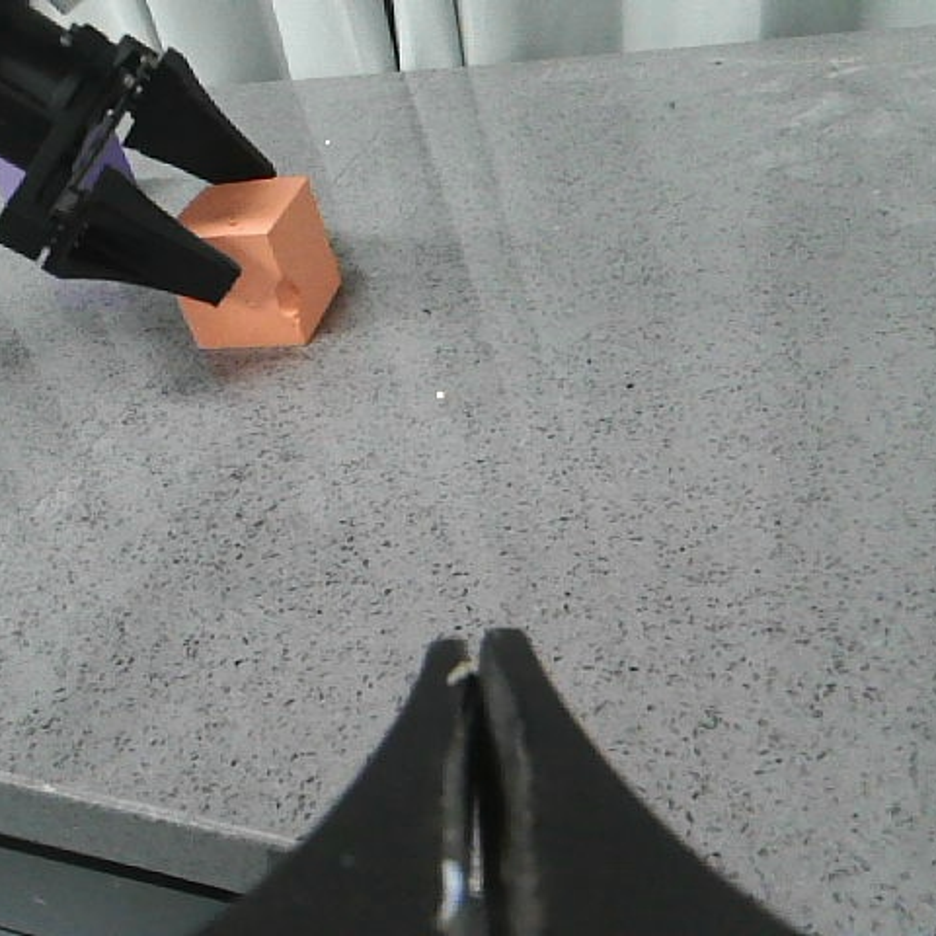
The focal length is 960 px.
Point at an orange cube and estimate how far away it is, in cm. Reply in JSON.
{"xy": [266, 223], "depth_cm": 44.3}
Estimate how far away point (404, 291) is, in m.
0.500
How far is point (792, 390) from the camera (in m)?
0.379
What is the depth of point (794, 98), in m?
0.596
